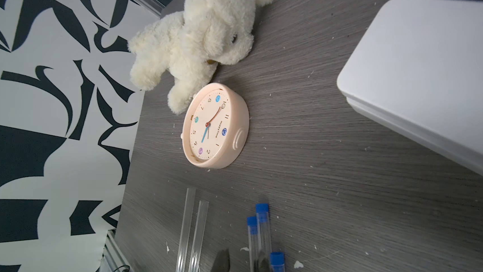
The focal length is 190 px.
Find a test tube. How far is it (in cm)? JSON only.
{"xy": [276, 257], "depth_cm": 20.3}
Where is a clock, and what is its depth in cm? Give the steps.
Location: (216, 123)
Edges: (207, 167), (225, 86)
Apparent size = sqrt((225 - 207)**2 + (167 - 86)**2) = 83 px
True size ~ 11.0 cm
Depth = focal length * true size / apparent size = 190 * 11.0 / 83 = 25.2 cm
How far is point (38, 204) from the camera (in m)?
0.493
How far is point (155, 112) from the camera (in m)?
0.520
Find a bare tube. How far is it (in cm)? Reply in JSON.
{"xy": [203, 205], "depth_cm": 30.8}
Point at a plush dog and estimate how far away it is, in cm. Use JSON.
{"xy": [201, 36], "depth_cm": 23.6}
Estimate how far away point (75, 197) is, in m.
0.544
